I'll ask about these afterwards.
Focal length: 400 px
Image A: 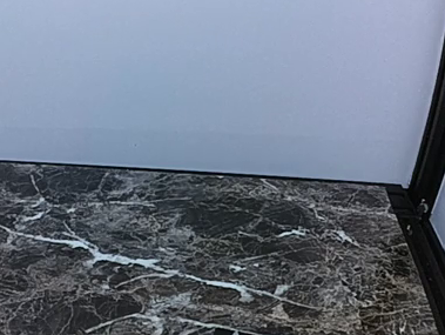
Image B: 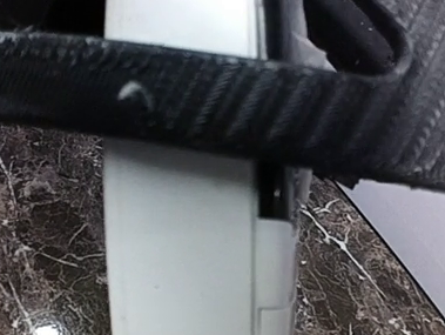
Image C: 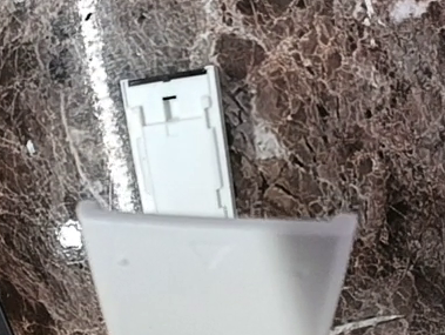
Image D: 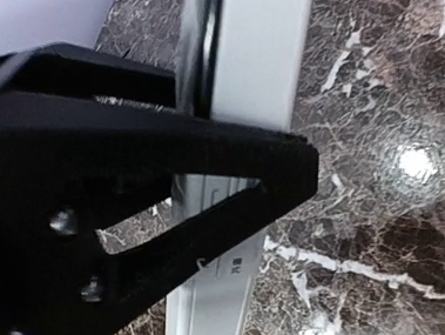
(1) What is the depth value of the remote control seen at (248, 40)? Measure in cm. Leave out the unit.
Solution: 8.5
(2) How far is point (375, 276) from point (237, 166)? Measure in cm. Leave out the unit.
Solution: 11.1
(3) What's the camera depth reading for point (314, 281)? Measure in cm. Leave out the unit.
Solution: 19.0
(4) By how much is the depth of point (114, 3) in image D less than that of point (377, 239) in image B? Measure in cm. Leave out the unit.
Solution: 8.9
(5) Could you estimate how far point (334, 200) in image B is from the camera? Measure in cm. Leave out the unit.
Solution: 63.7
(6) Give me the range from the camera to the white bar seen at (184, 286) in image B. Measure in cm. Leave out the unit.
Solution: 5.8
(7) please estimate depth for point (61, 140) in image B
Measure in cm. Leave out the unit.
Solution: 52.7
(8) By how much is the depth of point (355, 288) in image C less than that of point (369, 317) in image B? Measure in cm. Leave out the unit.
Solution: 33.1
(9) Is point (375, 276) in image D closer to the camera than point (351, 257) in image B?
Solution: yes
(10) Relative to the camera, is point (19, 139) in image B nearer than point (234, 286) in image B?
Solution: no
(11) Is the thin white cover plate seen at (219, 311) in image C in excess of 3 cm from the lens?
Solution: yes
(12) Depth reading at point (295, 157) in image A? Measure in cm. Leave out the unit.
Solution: 47.4
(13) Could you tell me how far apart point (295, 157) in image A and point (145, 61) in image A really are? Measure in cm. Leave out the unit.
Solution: 20.6
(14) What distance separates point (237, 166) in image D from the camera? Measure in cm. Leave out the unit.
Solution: 9.1
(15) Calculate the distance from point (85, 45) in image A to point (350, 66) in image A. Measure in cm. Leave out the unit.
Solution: 29.3
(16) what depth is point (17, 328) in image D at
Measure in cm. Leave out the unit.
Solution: 8.4
